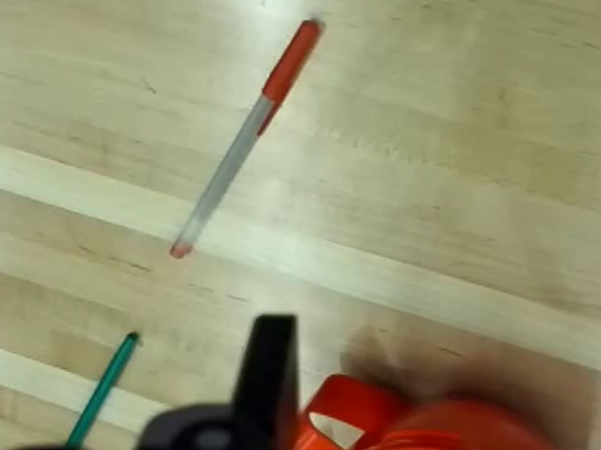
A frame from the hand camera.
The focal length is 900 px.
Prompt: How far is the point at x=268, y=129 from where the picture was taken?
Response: 45.6 cm

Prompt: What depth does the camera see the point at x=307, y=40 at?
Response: 43.2 cm

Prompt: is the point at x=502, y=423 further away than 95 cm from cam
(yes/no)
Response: no

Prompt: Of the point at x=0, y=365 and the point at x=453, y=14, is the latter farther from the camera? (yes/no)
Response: no

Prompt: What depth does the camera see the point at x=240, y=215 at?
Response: 47.9 cm

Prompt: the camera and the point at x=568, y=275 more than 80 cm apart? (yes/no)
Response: no

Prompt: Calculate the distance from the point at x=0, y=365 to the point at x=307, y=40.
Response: 29.2 cm

